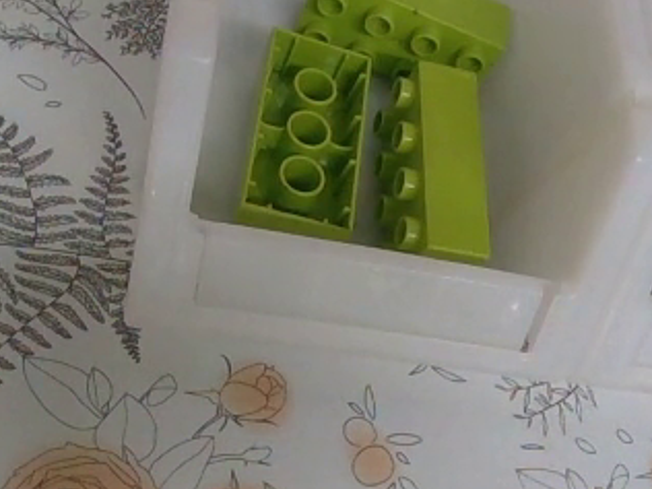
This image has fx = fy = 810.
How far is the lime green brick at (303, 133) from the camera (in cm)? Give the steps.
Actual size: about 3.2 cm
Opposite edges: (256, 125), (362, 145)
Size in pixels = sqrt((362 - 256)^2 + (145 - 125)^2) = 108 px
Depth = focal length * actual size / size in pixels = 810 * 3.2 / 108 = 24.0 cm
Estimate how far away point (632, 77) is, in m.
0.202
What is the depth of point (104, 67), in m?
0.247
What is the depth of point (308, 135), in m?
0.239
